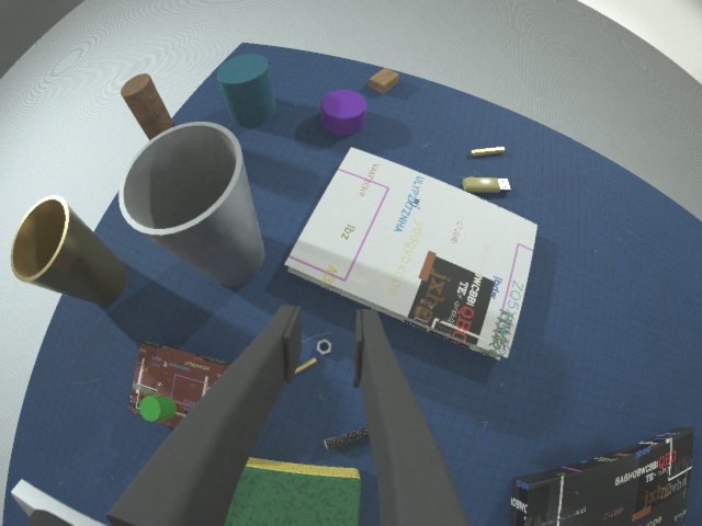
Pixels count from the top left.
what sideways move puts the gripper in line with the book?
right by 0.059 m
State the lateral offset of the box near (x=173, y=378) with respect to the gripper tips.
left by 0.109 m
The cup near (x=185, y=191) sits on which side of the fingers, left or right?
left
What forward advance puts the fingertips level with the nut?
0.071 m
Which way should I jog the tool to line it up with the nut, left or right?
left
